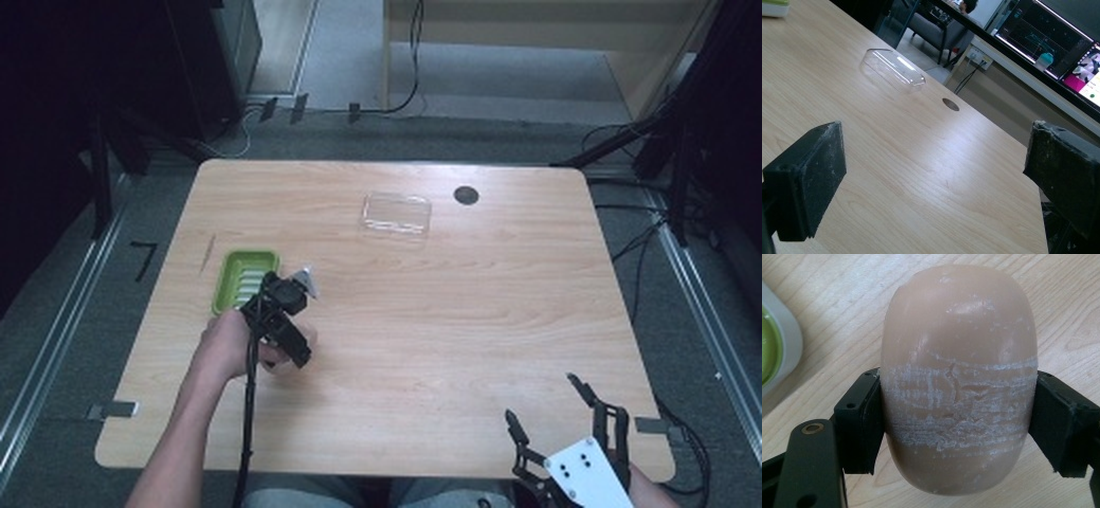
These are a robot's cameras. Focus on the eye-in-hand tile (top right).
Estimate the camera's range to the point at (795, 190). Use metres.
It's about 0.060 m away.
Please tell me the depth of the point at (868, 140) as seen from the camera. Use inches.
11.6 in.
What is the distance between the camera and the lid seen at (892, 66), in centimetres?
Roughly 46.9 cm.
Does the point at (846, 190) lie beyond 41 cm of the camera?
no
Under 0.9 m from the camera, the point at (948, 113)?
yes
